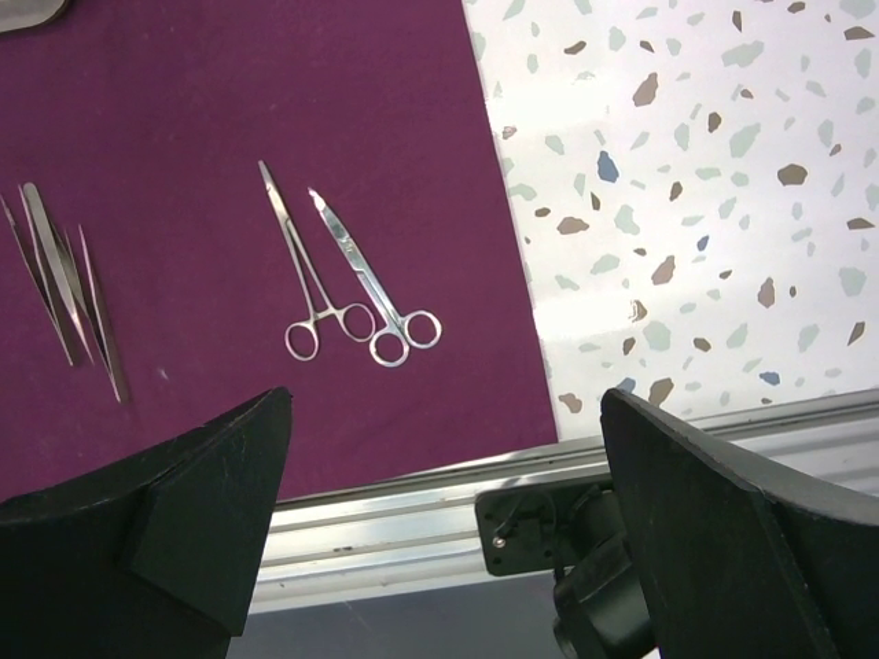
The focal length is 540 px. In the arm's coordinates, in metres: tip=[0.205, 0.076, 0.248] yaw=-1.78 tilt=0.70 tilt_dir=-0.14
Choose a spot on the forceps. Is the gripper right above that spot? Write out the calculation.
Forceps: at (312, 273)
Going straight down, the gripper lands at: (467, 302)
Error right in the image ≈ -0.110 m
Error up in the image ≈ 0.021 m
Image right, in the arm's axes = (cos(yaw), sin(yaw)) = (cos(-1.78), sin(-1.78)) = (-0.208, -0.978)
Image up, in the arm's axes = (-sin(yaw), cos(yaw)) = (0.978, -0.208)
Move = error right * image right + error up * image up = -0.110 * (-0.208, -0.978) + 0.021 * (0.978, -0.208) = (0.043, 0.103) m
Goal = tip + move = (0.205, 0.076) + (0.043, 0.103) = (0.248, 0.179) m
Distance to move = sqrt(0.043^2 + 0.103^2) = 0.112 m
Lined up (within 0.02 m)? 0.112 >= 0.02, so no
